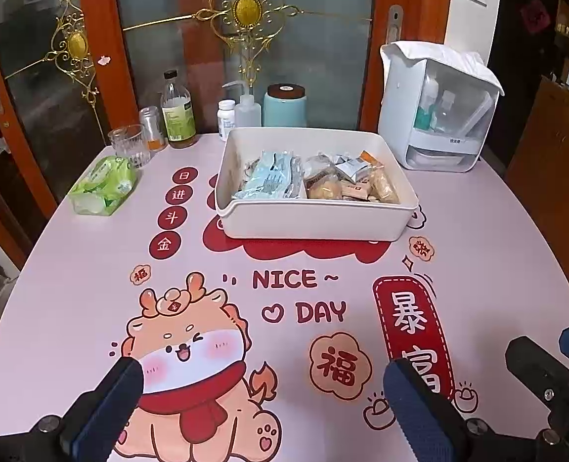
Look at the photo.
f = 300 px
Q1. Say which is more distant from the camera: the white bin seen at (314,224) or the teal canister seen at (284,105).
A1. The teal canister.

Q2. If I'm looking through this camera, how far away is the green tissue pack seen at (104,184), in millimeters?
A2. It's about 536 millimeters away.

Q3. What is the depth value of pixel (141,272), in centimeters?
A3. Approximately 43.1 centimeters.

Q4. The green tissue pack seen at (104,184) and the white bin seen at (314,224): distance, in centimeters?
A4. About 42.3 centimeters, straight-line.

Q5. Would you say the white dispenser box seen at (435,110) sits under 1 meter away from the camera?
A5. Yep.

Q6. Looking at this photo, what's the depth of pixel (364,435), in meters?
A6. The depth is 0.279 meters.

